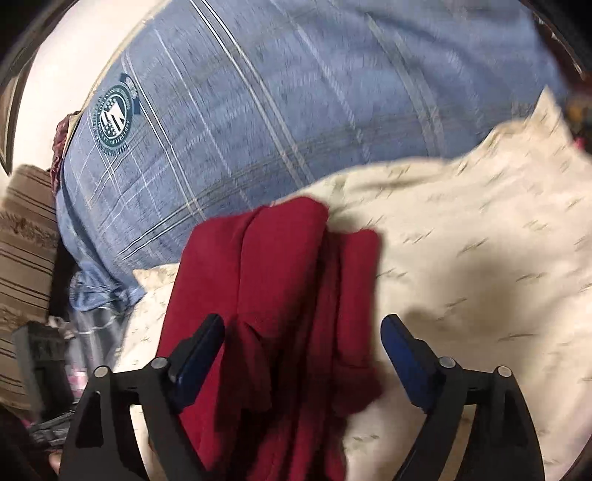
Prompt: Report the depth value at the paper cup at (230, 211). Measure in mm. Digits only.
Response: No paper cup in this image

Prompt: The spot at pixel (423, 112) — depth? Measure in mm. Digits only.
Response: 173

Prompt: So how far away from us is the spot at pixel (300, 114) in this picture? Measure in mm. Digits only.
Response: 209

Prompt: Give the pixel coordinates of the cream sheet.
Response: (462, 259)

